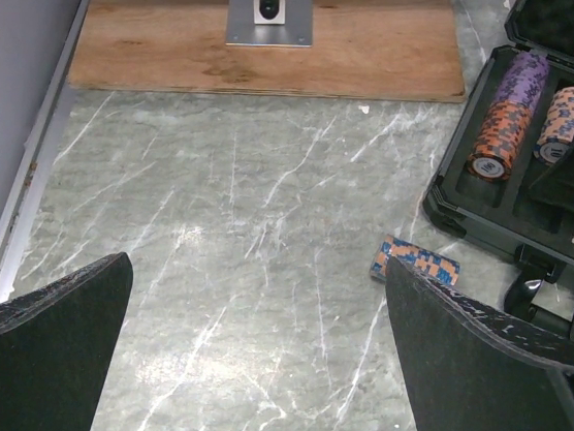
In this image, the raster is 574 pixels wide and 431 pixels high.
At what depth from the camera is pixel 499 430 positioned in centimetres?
7.6

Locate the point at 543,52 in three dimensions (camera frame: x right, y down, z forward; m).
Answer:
(0.264, -0.168, 0.462)

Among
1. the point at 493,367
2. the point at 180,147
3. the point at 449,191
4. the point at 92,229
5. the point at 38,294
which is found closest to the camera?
the point at 493,367

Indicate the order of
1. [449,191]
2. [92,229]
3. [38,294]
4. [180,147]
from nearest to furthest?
[38,294] < [449,191] < [92,229] < [180,147]

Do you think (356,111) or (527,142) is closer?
(527,142)

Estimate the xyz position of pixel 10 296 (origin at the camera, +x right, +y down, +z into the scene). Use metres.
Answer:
(-0.255, 0.075, 0.402)

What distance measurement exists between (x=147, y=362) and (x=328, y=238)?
0.199m

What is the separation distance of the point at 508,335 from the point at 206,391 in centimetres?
33.4

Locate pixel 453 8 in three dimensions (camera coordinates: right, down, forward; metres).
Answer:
(0.208, -0.258, 0.558)

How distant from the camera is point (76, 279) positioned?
115mm

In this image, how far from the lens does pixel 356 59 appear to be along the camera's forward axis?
50.7 cm

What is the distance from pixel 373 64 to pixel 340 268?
0.240 m

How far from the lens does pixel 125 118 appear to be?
481mm

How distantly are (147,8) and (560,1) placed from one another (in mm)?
451

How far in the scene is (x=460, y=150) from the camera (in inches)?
16.31

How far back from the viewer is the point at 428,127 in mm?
485

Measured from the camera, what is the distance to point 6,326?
8.4 centimetres

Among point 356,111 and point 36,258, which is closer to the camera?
point 36,258

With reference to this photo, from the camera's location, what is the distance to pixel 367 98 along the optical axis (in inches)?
19.51

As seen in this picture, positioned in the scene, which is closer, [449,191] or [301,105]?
[449,191]

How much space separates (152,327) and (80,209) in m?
0.143

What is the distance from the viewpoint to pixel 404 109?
494mm

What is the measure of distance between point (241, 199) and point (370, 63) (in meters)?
0.218
